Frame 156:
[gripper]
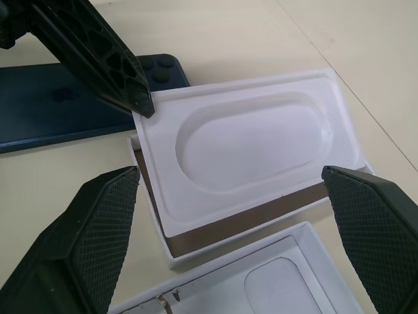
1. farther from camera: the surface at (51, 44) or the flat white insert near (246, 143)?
the flat white insert near (246, 143)
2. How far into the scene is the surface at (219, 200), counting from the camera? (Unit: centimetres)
15.3 centimetres
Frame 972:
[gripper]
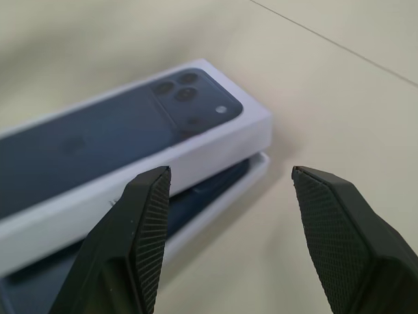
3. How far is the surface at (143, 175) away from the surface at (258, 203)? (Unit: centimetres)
8.5 centimetres
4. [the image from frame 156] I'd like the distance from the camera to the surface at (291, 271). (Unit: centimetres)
16.6 centimetres
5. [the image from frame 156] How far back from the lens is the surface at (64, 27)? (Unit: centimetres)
12.0 centimetres
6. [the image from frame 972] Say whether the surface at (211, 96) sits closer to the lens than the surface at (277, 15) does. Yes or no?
yes
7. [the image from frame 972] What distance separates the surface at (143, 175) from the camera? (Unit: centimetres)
8.6 centimetres
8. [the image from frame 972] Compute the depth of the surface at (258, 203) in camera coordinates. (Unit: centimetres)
15.3 centimetres
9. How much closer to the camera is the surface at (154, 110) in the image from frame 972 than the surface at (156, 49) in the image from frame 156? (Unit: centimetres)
11.6 centimetres
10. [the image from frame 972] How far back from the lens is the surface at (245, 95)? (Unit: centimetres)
15.9 centimetres
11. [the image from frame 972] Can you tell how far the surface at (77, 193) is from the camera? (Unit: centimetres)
11.5 centimetres
